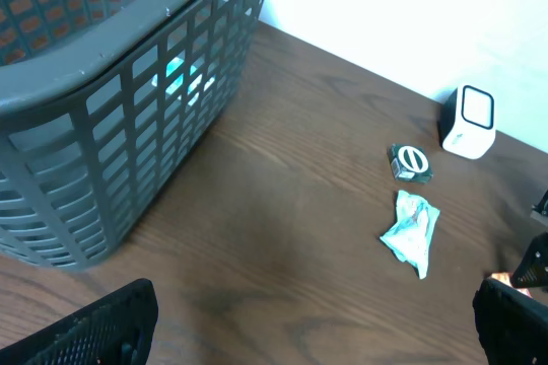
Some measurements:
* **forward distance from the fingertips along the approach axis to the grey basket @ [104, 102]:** 10.9 centimeters
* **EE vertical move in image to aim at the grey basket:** up
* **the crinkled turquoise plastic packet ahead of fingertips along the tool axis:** 29.5 centimeters
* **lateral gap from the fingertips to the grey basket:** 11.4 centimeters to the left
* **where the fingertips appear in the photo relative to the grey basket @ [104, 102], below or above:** below
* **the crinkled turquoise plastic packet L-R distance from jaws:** 12.6 centimeters to the right
